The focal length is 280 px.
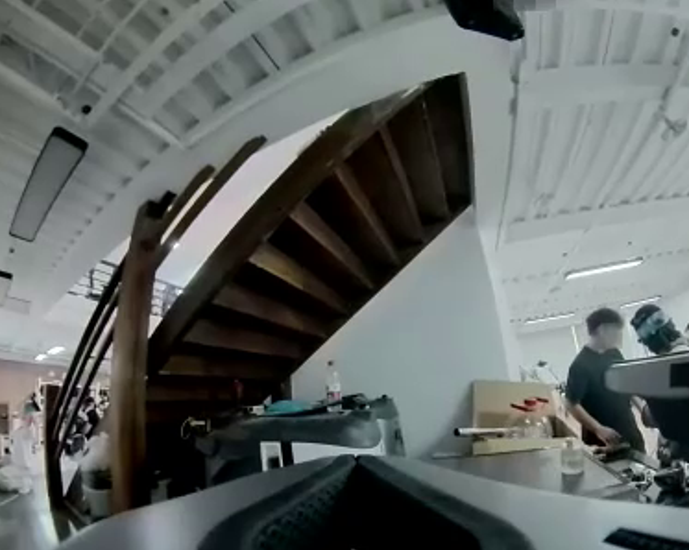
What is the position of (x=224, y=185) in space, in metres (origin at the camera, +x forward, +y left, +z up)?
(1.369, 0.611, 0.470)

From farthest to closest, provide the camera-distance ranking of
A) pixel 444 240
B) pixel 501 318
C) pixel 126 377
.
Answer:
pixel 444 240 > pixel 501 318 > pixel 126 377

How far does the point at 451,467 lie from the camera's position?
77.7 cm

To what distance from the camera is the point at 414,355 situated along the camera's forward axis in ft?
6.484

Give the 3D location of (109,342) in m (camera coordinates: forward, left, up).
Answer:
(1.460, 1.516, -0.382)

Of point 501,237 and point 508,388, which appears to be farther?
point 501,237

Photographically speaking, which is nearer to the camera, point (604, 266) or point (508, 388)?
point (508, 388)

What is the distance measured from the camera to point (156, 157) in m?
1.476

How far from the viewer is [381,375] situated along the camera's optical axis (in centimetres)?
200.9

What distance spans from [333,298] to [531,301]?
4.268m

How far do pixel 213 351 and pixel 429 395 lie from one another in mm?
1533

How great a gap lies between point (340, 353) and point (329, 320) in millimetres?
286

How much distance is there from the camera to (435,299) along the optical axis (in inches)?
80.97

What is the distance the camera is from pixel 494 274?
2150mm

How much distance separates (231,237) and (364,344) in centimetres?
132.5

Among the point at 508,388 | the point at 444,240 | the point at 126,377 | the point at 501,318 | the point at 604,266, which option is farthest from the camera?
the point at 604,266

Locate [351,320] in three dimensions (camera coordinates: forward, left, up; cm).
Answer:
(221.5, -5.8, -36.3)

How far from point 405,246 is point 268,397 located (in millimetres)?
1755

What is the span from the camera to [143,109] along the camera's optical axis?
3.292ft

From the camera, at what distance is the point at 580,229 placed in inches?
91.37

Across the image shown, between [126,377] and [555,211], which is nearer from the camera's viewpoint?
[126,377]

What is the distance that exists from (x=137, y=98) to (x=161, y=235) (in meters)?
0.726

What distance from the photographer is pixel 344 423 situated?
849mm
